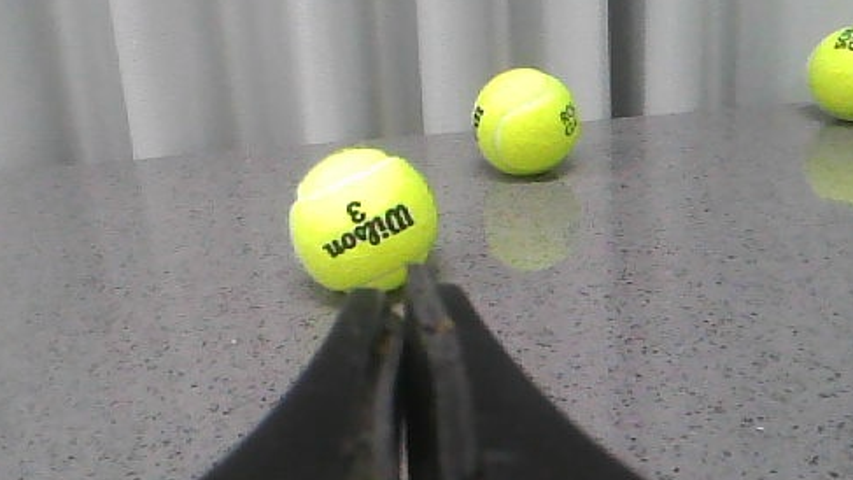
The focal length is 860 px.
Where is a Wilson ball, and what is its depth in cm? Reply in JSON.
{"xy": [359, 221], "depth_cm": 37.2}
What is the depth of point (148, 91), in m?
0.666
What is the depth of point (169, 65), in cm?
66.9
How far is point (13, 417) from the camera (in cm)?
32.7
